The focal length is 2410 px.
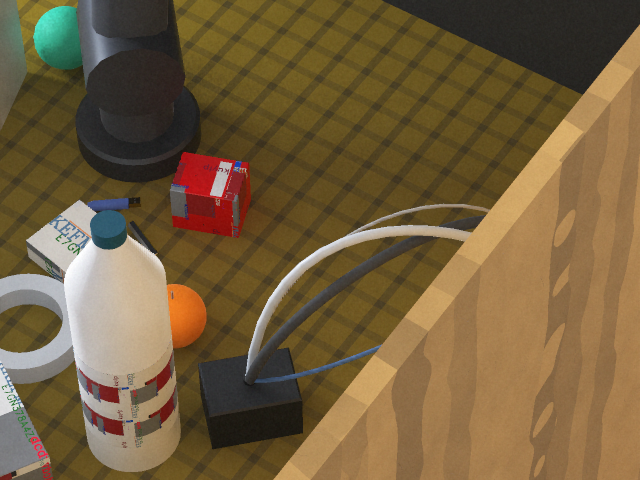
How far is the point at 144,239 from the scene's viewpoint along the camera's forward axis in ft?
7.863

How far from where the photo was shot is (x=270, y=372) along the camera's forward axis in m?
2.234

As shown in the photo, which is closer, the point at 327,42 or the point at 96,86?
the point at 96,86

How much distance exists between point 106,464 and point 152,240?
26.9cm

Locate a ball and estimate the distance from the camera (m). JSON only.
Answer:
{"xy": [59, 38], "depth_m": 2.501}

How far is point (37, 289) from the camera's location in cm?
233.8

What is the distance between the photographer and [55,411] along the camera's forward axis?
2.278 m

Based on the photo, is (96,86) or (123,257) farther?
(96,86)

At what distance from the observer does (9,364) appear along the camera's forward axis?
2283 mm

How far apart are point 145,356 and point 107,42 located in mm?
370

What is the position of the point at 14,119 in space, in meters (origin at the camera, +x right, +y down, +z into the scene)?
(-0.317, -0.125, 2.508)

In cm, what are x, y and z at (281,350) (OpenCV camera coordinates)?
(-3.6, 10.3, 224.9)

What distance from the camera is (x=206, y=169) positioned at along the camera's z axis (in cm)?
238.6

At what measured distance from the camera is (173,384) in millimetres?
2183

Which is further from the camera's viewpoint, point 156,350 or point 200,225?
point 200,225

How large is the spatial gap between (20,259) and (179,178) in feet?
0.584

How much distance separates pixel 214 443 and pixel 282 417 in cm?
6.9

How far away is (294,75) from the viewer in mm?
2543
